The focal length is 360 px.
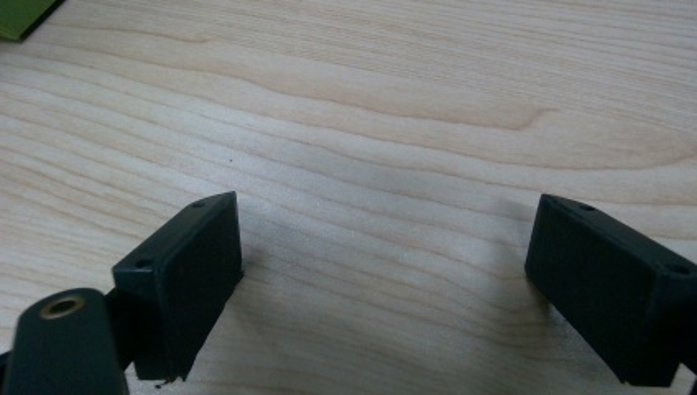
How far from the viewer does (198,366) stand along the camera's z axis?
89 mm

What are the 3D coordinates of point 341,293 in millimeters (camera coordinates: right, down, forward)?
(-2, 26, 97)

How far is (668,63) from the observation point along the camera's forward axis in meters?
0.137

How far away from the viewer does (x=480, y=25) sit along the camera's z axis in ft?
0.485

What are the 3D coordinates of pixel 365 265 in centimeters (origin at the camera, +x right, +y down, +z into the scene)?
(0.5, 1.9, 10.1)

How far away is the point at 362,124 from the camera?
0.124 meters

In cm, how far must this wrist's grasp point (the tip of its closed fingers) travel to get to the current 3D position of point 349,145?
2.6

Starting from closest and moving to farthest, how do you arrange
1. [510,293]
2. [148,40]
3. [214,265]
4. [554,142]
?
[214,265]
[510,293]
[554,142]
[148,40]

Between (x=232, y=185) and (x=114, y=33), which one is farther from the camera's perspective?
(x=114, y=33)

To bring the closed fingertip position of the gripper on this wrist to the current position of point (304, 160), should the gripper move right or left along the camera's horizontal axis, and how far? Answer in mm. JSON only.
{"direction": "left", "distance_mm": 23}

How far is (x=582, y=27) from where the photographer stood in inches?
5.78

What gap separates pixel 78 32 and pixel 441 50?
0.493 feet

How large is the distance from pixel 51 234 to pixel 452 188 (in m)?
0.122

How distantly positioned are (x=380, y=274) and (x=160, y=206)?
0.231 feet

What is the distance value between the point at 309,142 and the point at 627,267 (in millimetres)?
91

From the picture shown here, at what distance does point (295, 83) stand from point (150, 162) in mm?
57

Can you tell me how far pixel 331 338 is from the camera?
92 millimetres

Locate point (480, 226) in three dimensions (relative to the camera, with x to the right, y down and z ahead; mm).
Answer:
(40, 9, 106)

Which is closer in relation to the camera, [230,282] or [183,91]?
[230,282]

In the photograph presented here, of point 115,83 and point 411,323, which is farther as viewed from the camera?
point 115,83

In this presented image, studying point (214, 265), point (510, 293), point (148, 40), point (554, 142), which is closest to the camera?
point (214, 265)

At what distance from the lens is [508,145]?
4.72 inches

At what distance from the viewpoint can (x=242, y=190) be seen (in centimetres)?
11.3

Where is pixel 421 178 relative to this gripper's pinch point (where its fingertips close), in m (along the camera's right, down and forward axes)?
(0.015, -0.012, 0.002)

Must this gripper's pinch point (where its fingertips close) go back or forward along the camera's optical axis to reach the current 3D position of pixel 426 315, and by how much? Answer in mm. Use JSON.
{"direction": "back", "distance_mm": 18}

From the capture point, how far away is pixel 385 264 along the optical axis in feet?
0.332

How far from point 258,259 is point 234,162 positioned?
0.115 ft
